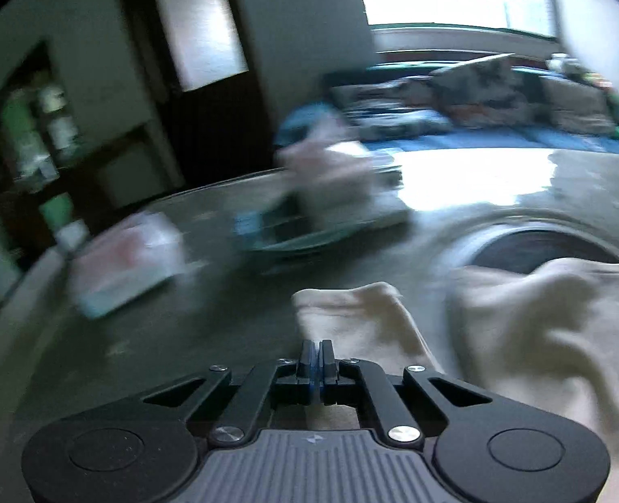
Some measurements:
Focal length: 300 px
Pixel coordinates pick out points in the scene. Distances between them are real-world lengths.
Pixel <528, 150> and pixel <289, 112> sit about 1.710m from each other.
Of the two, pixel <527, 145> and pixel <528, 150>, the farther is pixel <527, 145>.
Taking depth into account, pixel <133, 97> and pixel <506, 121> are 2.552m apart.
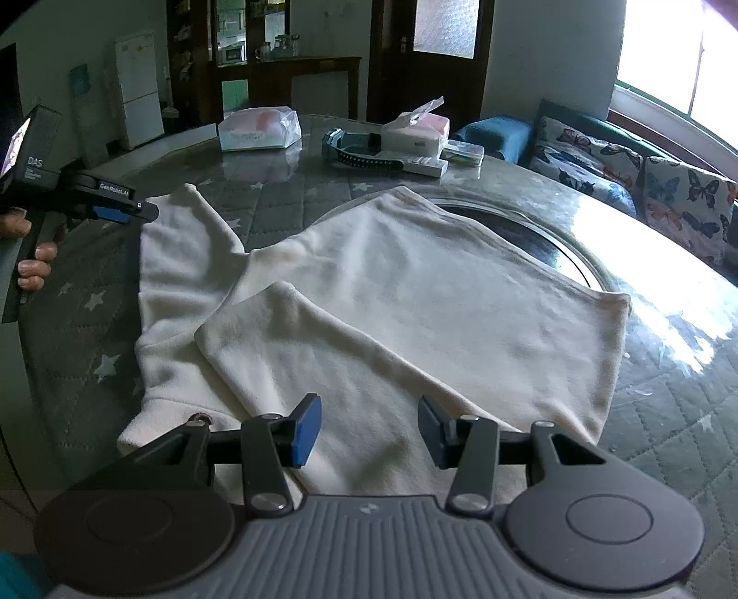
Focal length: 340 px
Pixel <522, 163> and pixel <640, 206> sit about 0.696m from each other.
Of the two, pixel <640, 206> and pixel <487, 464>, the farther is pixel <640, 206>.
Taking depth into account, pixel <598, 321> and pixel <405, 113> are 0.441m apart.
